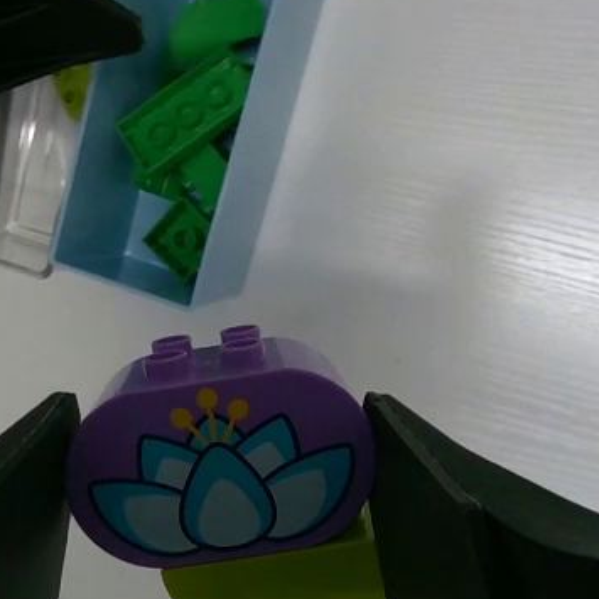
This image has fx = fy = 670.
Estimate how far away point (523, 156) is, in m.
0.304
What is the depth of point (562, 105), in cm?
29.7
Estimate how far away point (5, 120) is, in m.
0.382
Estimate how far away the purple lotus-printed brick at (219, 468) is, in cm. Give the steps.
Real span ≈ 4.4 cm
Endpoints: (202, 347), (233, 557)
Apparent span = √((233 − 202)² + (557 − 347)²) = 212 px
Depth = focal length × real span / apparent span = 670 × 4.4 / 212 = 13.9 cm
